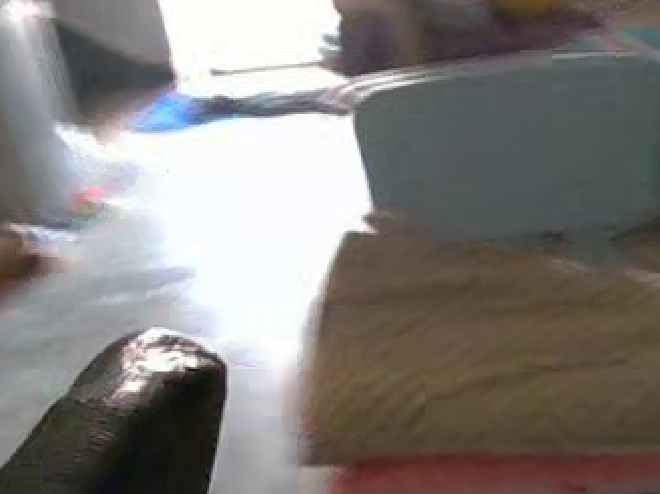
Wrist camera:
Q: depth check: the surface at (196, 493) beyond the pillow at (515, 359)? (yes/no)
A: No.
Q: ok so the surface at (463, 311) and the surface at (639, 405), which one is further away from the camera in this shot
A: surface at (463, 311)
Q: I want to know how far the surface at (389, 120) is from the camera. Answer in meters. Digits only.
A: 0.908
Q: Please tell me the depth of the surface at (563, 351) as seen from the camera. Answer in meters. Digits only.
A: 0.804
